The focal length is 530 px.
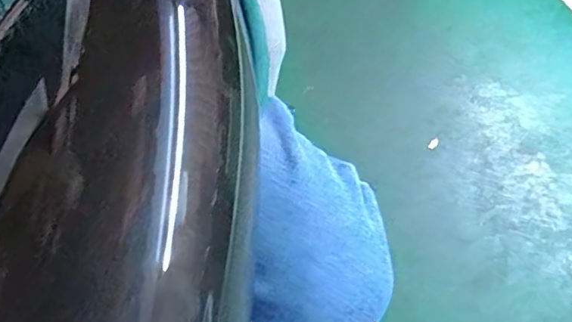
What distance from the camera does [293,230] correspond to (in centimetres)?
28.3

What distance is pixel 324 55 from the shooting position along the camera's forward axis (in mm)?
490

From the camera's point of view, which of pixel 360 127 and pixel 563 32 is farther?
pixel 563 32

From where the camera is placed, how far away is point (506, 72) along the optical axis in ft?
1.578

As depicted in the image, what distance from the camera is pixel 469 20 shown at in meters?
0.517

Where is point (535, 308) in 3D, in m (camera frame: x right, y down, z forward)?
(0.178, 0.103, 0.394)

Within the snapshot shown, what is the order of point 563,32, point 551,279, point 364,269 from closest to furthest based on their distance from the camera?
1. point 364,269
2. point 551,279
3. point 563,32

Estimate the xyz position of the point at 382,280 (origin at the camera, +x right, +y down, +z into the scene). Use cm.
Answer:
(5.3, 6.4, 30.2)

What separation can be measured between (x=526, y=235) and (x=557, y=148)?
0.084 meters

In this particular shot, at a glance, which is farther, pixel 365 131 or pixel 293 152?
pixel 365 131

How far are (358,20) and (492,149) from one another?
17.7cm

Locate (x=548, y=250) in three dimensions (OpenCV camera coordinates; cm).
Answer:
(19.9, 6.6, 41.1)

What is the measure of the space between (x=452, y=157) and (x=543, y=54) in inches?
5.85

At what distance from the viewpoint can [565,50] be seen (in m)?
0.494

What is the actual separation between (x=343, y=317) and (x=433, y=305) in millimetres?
133

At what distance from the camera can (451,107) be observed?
46.6 cm

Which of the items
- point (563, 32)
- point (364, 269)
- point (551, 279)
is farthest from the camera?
point (563, 32)

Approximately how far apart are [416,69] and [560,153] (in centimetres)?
13.9

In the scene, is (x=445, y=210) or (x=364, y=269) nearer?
(x=364, y=269)

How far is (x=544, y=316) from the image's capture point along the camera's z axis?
15.42 inches

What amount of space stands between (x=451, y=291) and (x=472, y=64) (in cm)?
21.0

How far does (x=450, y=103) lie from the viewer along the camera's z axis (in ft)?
1.533

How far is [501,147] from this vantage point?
0.447 m
